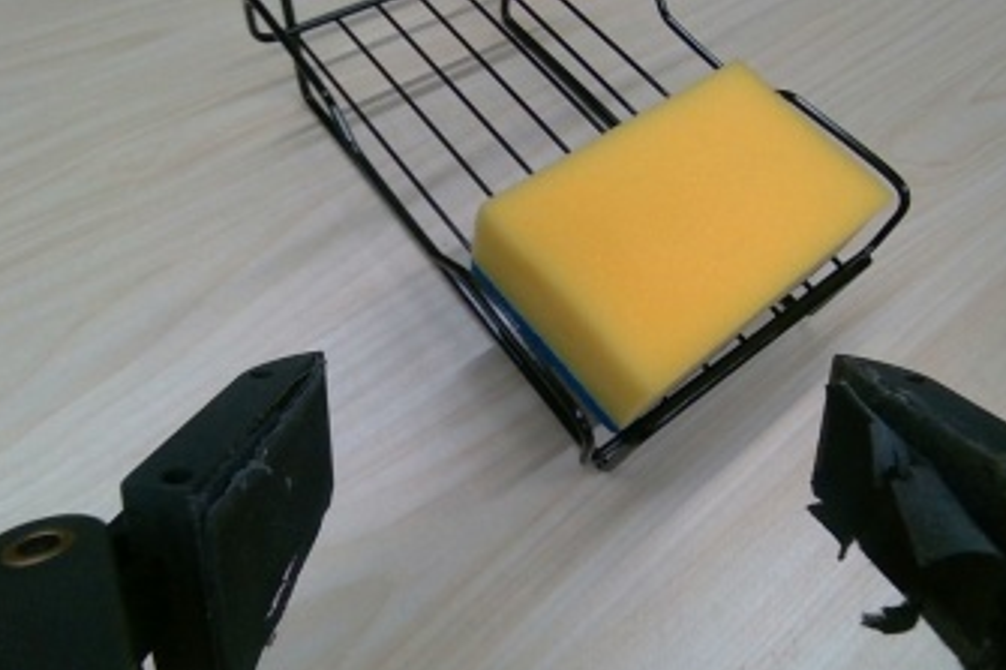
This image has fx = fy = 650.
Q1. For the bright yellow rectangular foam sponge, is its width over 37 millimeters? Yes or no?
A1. Yes

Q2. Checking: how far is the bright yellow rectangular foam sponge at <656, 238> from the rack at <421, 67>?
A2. ~170 millimeters

